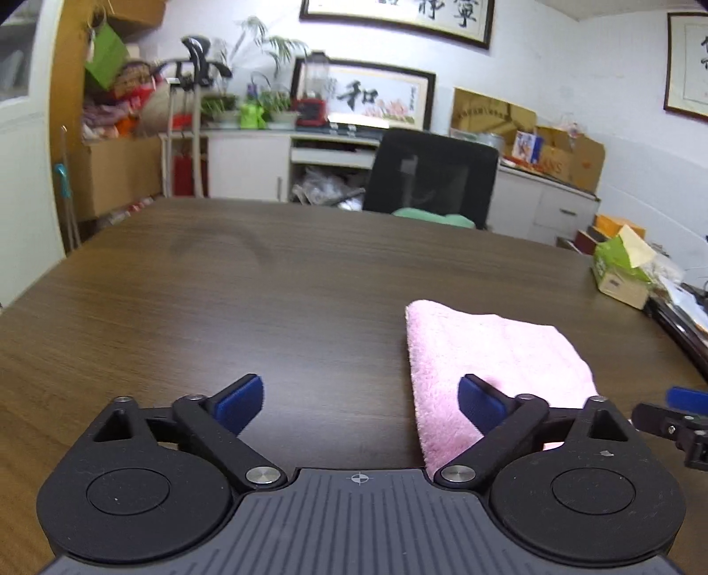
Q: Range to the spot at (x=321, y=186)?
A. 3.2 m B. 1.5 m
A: B
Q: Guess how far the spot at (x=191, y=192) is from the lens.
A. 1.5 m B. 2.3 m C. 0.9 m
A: A
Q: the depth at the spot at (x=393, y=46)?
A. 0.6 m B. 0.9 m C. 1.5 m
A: C
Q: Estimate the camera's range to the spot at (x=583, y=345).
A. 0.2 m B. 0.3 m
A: B
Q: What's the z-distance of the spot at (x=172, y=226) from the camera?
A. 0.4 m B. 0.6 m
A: A
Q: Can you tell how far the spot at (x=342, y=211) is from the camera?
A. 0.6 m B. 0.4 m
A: A
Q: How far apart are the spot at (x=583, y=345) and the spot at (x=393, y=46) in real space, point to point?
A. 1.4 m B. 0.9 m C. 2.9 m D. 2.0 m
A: D
